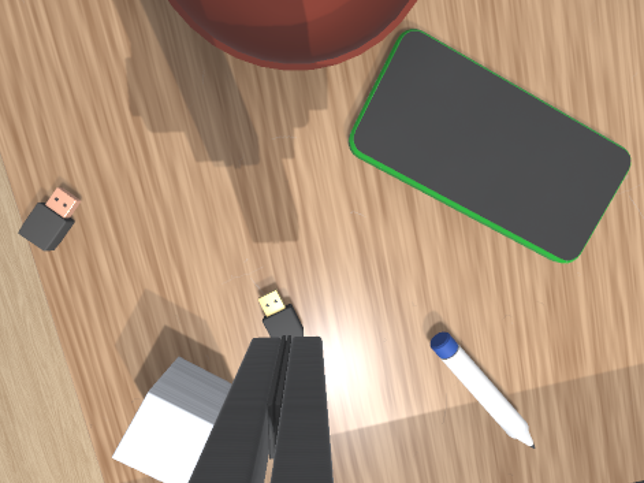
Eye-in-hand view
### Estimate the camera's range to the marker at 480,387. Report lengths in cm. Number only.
18.5

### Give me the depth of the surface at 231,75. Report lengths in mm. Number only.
174

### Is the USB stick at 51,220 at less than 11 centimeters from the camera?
No

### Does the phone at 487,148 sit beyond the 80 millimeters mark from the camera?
Yes

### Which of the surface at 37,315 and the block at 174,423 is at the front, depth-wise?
block at 174,423

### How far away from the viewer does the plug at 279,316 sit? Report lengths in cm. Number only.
17.8

